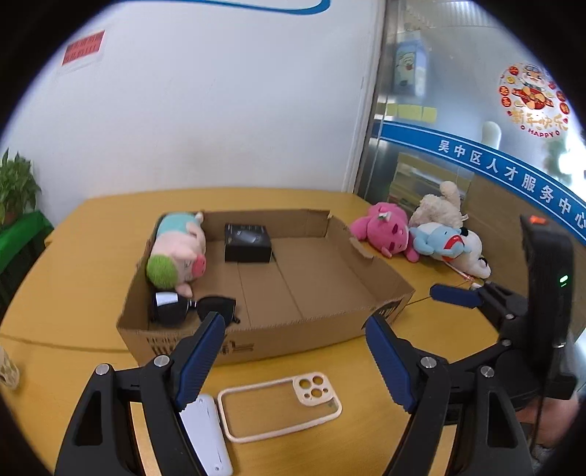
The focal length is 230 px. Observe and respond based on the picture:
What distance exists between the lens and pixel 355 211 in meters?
0.85

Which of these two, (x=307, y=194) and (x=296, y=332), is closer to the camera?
(x=296, y=332)

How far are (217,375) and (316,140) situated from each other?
37.47 inches

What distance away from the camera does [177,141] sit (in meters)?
0.70

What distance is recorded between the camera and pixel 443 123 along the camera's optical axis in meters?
0.61

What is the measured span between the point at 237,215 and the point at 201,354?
44.0cm

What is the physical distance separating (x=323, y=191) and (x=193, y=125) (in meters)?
0.65

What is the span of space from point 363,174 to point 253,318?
0.97 meters

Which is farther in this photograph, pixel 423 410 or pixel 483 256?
pixel 483 256

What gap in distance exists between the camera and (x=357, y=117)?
90.0cm

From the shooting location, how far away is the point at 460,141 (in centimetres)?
56.3

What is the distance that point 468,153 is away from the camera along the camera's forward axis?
54.4 centimetres

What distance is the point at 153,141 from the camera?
0.66 meters

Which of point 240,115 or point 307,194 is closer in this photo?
point 240,115

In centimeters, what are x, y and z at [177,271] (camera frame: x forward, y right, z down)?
(31.0, -17.8, 2.9)

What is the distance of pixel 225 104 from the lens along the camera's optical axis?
0.69 metres

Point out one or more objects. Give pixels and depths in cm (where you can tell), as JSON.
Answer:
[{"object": "plush toys", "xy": [417, 233], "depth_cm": 58.2}, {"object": "cardboard box", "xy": [256, 341], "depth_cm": 23.9}, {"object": "clear phone case", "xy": [280, 409]}, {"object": "yellow table", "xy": [92, 271]}]

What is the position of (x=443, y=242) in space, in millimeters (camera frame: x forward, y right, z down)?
(498, 395, -26)
